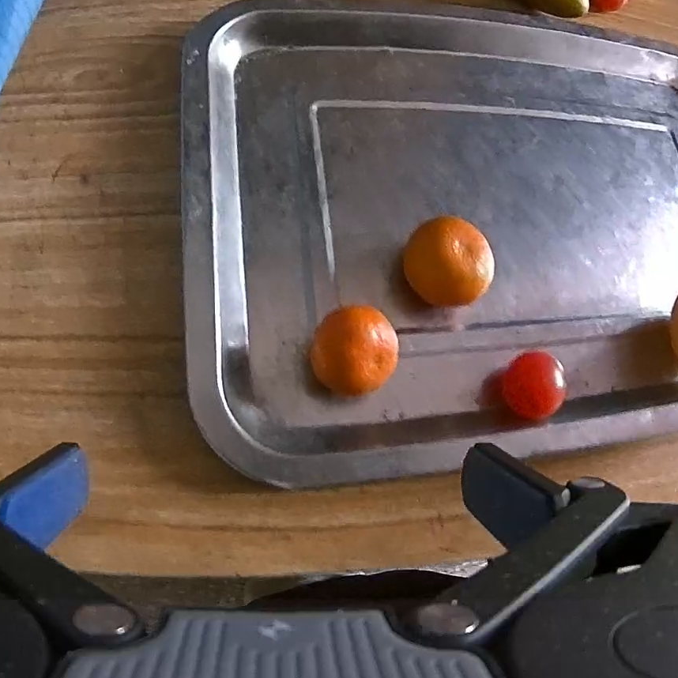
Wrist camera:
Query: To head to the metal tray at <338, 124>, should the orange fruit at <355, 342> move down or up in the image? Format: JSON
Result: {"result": "up"}
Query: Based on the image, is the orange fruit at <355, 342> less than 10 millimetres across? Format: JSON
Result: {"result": false}
